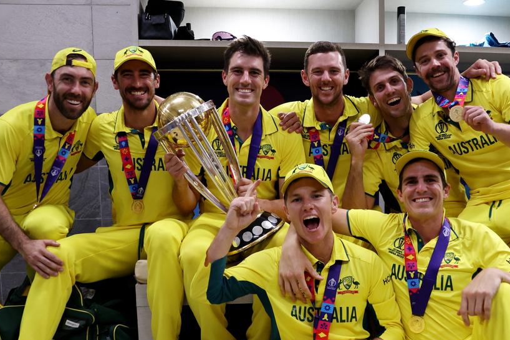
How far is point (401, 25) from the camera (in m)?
3.844
